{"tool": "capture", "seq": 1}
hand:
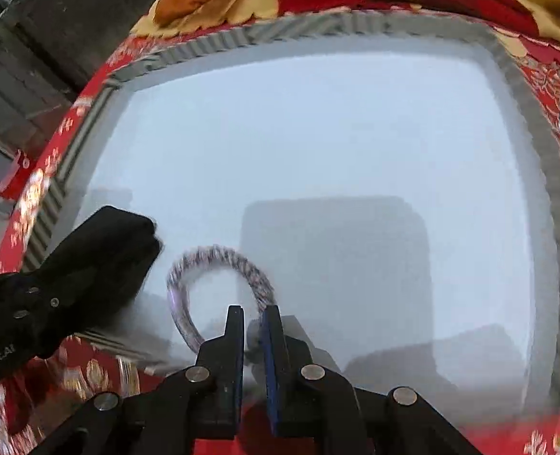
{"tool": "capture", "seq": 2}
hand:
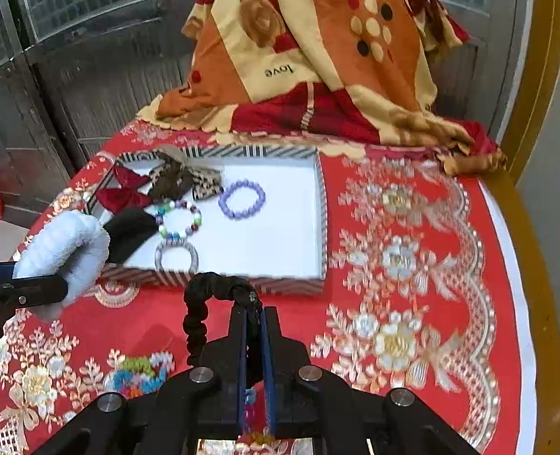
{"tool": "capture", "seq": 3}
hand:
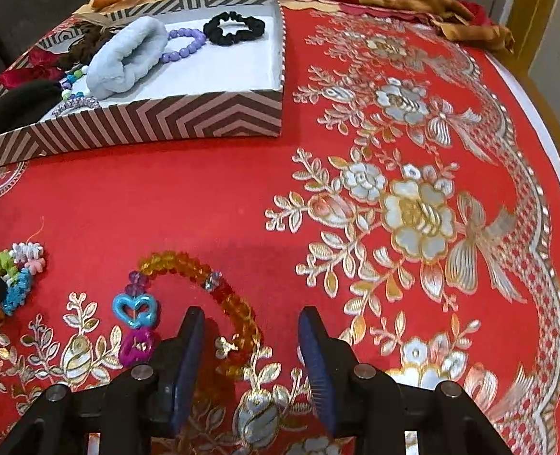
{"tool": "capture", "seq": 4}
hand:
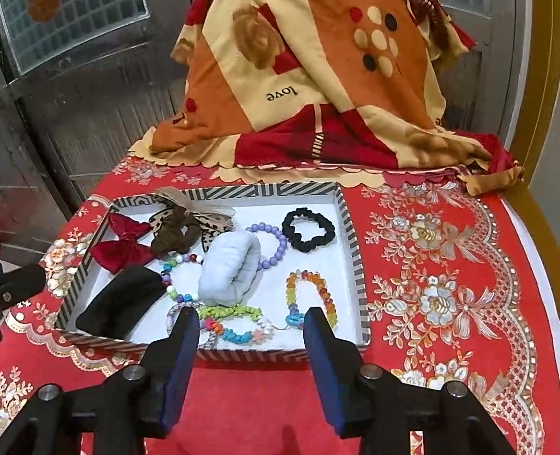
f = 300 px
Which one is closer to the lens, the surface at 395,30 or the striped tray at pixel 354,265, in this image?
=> the striped tray at pixel 354,265
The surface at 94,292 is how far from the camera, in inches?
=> roughly 12.6 inches
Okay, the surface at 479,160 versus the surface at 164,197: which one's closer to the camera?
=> the surface at 164,197
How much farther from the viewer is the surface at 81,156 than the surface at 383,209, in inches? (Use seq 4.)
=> roughly 21.0 inches
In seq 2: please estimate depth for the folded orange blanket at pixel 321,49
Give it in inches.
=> roughly 19.8 inches
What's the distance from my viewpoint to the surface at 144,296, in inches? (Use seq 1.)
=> roughly 6.1 inches
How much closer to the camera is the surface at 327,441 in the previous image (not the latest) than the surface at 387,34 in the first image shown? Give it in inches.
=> 2.6 inches
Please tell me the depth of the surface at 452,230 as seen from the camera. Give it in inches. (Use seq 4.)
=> roughly 14.4 inches
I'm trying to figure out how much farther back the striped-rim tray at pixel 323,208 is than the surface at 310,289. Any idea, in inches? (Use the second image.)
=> roughly 2.4 inches
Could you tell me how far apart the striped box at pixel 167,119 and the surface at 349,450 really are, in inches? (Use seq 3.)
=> roughly 7.8 inches
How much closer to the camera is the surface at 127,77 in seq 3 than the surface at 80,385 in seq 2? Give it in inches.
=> 1.3 inches
